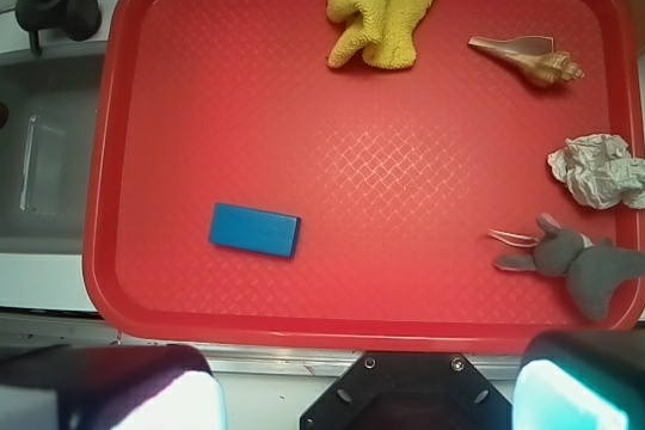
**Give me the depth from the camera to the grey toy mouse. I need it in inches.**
Roughly 11 inches.

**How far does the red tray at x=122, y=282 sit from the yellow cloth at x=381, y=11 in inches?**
Roughly 12 inches.

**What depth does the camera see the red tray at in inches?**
Roughly 12 inches.

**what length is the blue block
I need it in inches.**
Roughly 3 inches.

